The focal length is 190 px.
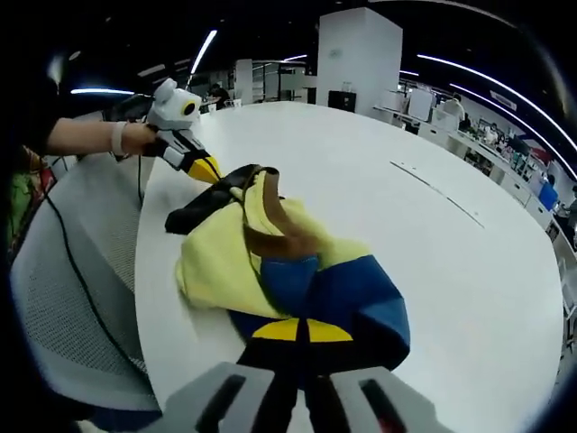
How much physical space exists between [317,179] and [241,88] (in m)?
5.879

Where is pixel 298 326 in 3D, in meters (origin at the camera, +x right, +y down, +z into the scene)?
(0.000, 0.054, 0.099)

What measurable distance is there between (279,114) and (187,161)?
0.883 meters

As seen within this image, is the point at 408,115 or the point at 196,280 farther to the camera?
the point at 408,115

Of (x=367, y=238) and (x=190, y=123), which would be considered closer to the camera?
(x=367, y=238)

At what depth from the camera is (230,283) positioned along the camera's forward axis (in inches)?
5.45

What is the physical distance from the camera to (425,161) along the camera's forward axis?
19.27 inches

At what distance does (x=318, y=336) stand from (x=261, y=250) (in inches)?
3.51

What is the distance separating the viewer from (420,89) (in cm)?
141.7

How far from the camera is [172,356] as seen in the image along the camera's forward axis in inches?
4.50

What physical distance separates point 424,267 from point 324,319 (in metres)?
0.159

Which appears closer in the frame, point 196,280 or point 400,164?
point 196,280

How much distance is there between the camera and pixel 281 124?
0.706 metres

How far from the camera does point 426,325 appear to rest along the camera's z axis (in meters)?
0.142

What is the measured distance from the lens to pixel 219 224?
6.54 inches

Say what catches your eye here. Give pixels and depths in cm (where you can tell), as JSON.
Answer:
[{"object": "crumpled garment", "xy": [288, 262], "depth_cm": 14.3}, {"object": "grey mesh chair", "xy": [72, 298]}, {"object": "broad white counter", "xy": [433, 234], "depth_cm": 24.0}]

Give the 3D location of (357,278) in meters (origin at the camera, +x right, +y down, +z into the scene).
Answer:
(0.041, 0.033, 0.125)

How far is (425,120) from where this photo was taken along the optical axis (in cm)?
160.7
